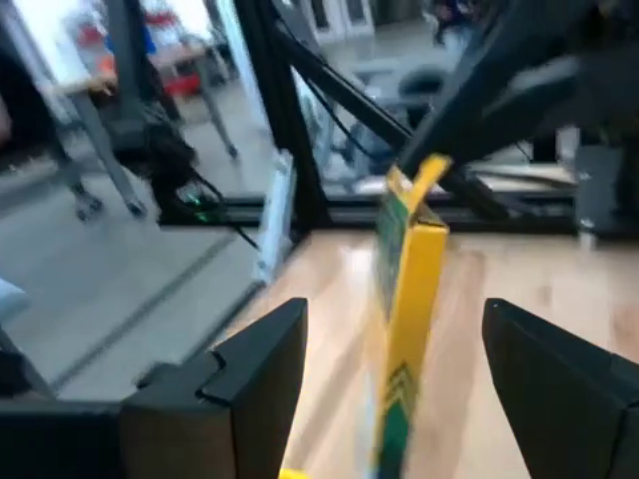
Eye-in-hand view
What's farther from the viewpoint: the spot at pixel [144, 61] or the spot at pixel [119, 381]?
The spot at pixel [119, 381]
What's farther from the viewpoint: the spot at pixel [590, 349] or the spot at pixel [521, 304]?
The spot at pixel [521, 304]
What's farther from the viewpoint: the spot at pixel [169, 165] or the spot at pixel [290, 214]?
The spot at pixel [169, 165]
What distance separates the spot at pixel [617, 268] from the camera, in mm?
~352 millimeters
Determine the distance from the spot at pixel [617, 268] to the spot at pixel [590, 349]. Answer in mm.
~350 millimeters
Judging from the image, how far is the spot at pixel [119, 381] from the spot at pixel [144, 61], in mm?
~1458 millimeters
